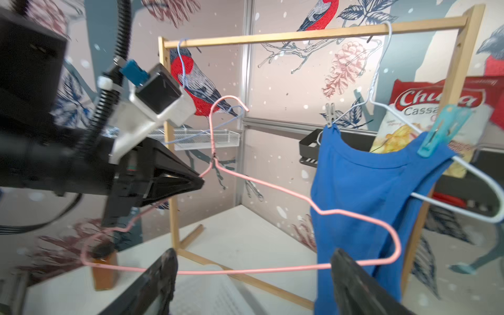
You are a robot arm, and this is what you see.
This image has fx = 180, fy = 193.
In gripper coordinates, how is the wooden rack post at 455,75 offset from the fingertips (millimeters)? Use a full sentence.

Shift 304 millimeters to the right, 69 millimeters up and 228 millimeters forward.

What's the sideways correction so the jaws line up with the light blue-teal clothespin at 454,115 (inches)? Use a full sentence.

Measured left/right from the fingertips, the light blue-teal clothespin at 454,115 sits 8.2 inches to the right.

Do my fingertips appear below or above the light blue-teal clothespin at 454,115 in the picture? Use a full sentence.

The fingertips appear below the light blue-teal clothespin at 454,115 in the picture.

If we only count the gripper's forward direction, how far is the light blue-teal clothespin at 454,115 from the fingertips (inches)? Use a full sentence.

Looking down the gripper's axis, the fingertips are behind the light blue-teal clothespin at 454,115 by 4.8 inches.

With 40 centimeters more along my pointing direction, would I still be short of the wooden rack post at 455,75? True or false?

false

